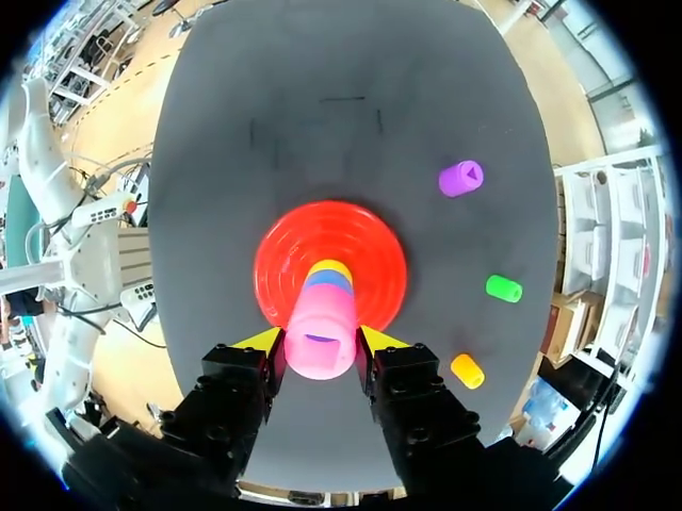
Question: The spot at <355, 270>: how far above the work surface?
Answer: Approx. 2.4 centimetres.

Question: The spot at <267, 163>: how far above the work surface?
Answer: Approx. 0.0 centimetres.

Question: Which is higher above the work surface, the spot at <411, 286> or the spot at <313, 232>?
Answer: The spot at <313, 232>.

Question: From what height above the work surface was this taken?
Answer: Approx. 25.2 centimetres.

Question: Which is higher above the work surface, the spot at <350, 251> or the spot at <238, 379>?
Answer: The spot at <238, 379>.

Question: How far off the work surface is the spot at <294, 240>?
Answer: Approx. 2.4 centimetres.

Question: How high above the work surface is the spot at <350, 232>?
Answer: Approx. 2.4 centimetres.

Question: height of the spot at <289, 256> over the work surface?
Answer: Approx. 2.4 centimetres.

